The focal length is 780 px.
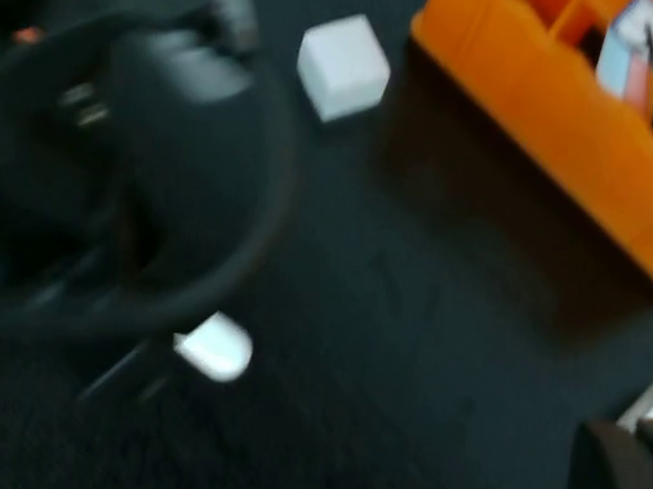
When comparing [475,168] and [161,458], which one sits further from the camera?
[475,168]

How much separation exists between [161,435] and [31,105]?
0.179 meters

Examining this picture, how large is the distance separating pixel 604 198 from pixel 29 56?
0.283m

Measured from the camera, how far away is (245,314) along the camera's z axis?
0.359 m

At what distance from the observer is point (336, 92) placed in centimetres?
38.6

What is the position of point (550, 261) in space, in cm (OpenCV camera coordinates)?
(11.1, 0.8, 39.0)

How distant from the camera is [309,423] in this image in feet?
1.134

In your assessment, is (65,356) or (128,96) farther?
(65,356)

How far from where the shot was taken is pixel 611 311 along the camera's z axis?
1.266 feet

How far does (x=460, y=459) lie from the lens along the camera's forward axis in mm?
351

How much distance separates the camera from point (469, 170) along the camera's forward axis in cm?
40.2

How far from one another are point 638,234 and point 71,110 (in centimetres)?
28.1

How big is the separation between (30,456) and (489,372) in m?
0.206

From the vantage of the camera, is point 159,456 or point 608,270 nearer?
point 159,456

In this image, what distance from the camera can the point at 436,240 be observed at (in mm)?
386

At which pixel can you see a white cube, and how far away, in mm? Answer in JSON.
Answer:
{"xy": [345, 66], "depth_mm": 386}

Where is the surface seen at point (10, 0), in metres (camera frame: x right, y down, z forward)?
(-0.081, -0.062, 0.203)

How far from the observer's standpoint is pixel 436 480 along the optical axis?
0.346 metres
